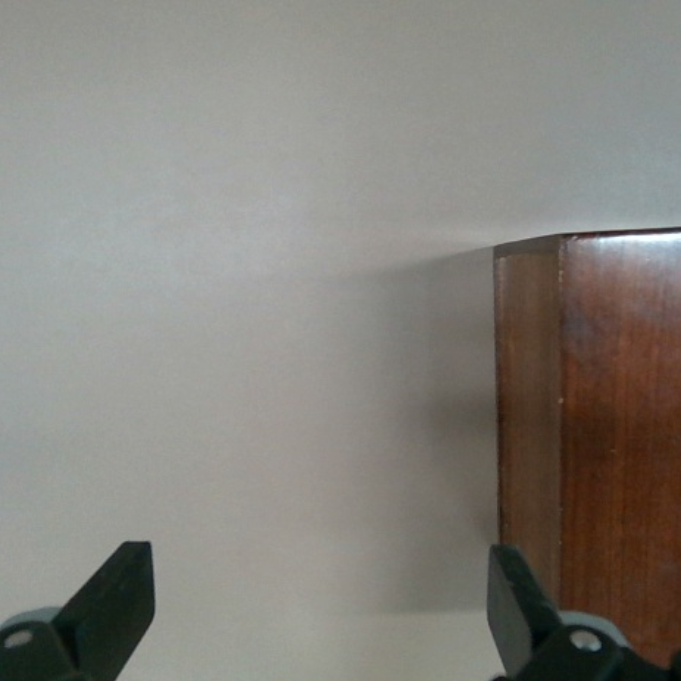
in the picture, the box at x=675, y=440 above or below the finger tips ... above
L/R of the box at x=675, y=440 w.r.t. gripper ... right
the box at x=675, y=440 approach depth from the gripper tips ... 232 millimeters
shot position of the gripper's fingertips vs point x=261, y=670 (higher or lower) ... higher
